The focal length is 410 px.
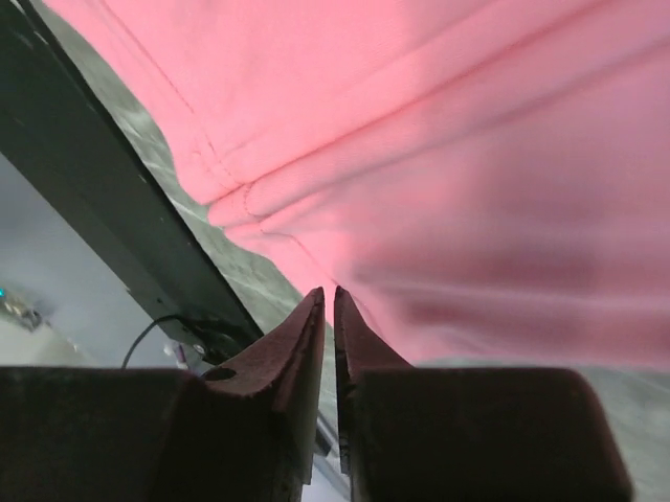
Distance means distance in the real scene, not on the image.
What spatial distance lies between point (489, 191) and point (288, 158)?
0.063 meters

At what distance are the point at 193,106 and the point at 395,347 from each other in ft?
0.358

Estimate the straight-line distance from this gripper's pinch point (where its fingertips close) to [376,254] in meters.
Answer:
0.025

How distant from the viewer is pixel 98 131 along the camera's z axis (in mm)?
183

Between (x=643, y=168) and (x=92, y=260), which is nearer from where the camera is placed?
(x=643, y=168)

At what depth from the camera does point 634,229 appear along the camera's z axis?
0.107 meters

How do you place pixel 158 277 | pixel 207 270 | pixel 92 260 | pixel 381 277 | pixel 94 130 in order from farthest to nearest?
pixel 92 260 → pixel 158 277 → pixel 207 270 → pixel 94 130 → pixel 381 277

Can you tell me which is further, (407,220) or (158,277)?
(158,277)

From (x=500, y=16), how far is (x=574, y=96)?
0.024 metres

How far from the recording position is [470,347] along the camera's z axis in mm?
173

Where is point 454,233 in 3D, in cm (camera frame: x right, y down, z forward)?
(3.7, -0.5, 13.5)

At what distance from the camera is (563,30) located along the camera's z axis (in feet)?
0.274

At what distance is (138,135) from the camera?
17.6cm

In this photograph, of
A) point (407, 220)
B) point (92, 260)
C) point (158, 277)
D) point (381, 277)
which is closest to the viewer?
point (407, 220)

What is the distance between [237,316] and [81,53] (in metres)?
0.163

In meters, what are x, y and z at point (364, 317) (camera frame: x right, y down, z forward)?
(0.006, 0.019, 0.114)

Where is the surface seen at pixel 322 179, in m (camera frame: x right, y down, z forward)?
(-0.006, -0.022, 0.127)

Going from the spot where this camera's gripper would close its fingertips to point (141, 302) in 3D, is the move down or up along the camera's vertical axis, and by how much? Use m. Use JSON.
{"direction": "down", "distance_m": 0.025}

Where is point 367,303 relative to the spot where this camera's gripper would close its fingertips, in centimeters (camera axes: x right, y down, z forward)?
(1.6, 0.5, 3.0)

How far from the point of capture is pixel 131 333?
0.427m

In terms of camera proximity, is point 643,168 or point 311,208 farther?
point 311,208

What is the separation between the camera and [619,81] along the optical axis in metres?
0.085

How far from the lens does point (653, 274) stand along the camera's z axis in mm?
113

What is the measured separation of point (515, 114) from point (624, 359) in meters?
0.100

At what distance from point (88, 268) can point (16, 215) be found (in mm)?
67

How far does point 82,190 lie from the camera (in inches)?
9.07

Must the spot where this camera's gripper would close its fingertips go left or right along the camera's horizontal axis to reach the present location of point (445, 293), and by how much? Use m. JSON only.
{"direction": "right", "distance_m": 0.044}
